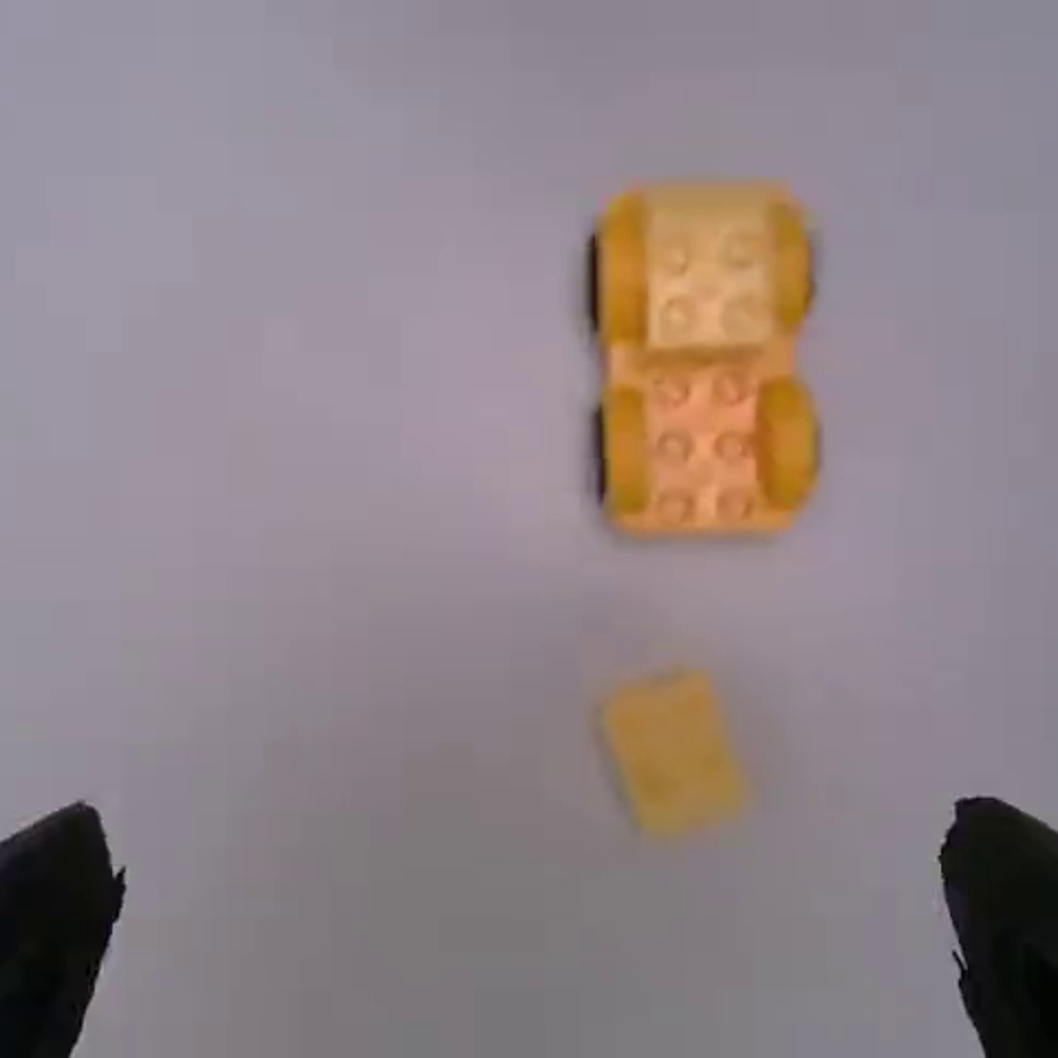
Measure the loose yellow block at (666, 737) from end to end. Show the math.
Physical size ≈ 4.4 cm
Edges: (648, 676), (693, 829)
Apparent size = √((693 - 648)² + (829 - 676)²) = 159 px
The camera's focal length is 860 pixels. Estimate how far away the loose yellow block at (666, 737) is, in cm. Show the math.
Depth = focal length × physical size / apparent size = 860 × 4.4 / 159 = 23.8 cm
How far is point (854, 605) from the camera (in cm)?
25.6
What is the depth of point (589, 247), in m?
0.259
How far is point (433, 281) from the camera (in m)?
0.261
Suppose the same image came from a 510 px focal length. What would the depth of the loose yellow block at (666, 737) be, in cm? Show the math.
Depth = focal length × physical size / apparent size = 510 × 4.4 / 159 = 14.1 cm
